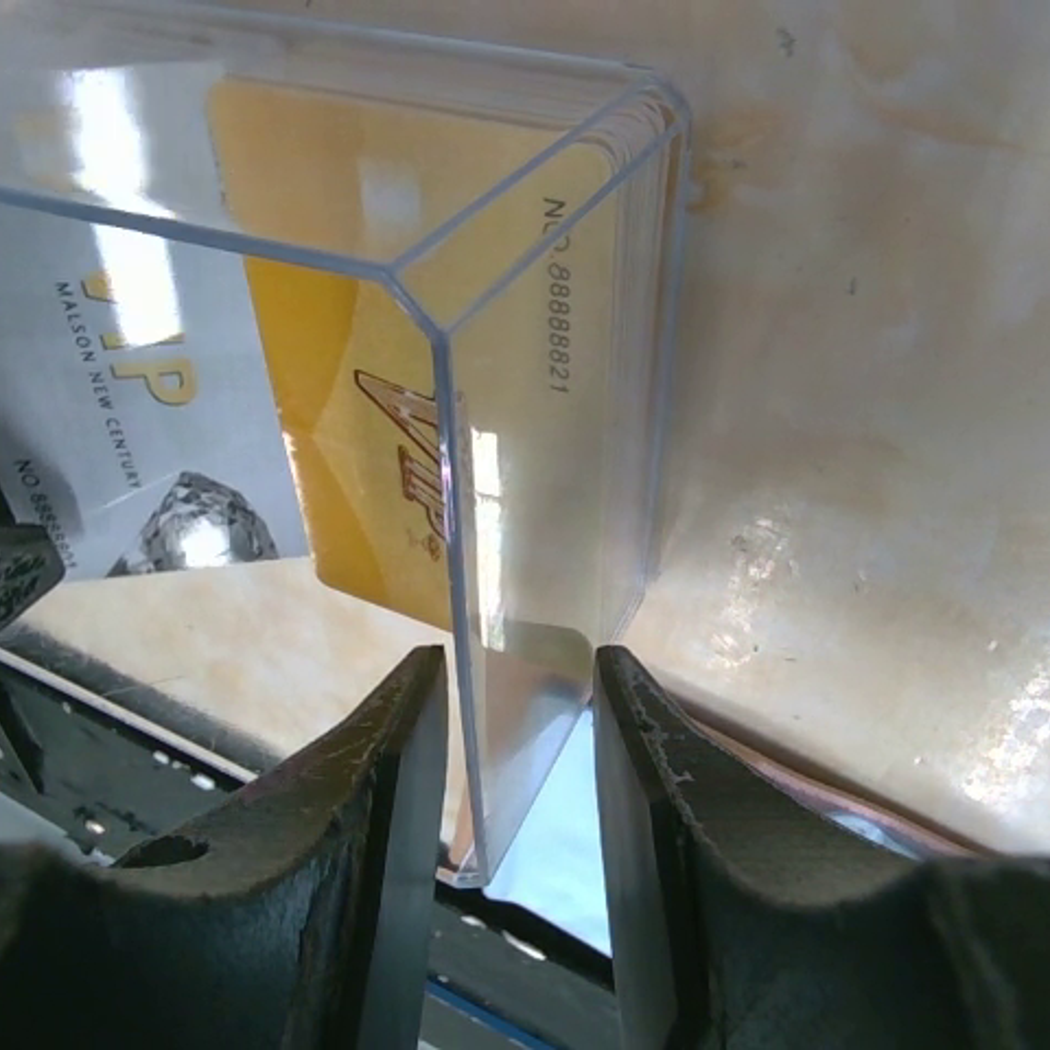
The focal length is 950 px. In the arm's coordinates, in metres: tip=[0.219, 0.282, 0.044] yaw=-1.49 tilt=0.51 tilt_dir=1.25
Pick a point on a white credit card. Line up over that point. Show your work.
White credit card: pixel (84, 318)
Going straight down, the gripper lands at: (534, 642)
Gap right in the image ≈ -0.066 m
Gap up in the image ≈ 0.048 m
Image right, in the arm's axes = (cos(yaw), sin(yaw)) = (cos(-1.49), sin(-1.49)) = (0.081, -0.997)
Image up, in the arm's axes = (-sin(yaw), cos(yaw)) = (0.997, 0.081)
Move = gap right * image right + gap up * image up = -0.066 * (0.081, -0.997) + 0.048 * (0.997, 0.081) = (0.043, 0.070) m
Goal = tip + move = (0.219, 0.282) + (0.043, 0.070) = (0.262, 0.352) m
Length of the move = sqrt(0.043^2 + 0.070^2) = 0.082 m
Lined up already (within 0.02 m)? 0.082 >= 0.02, so no
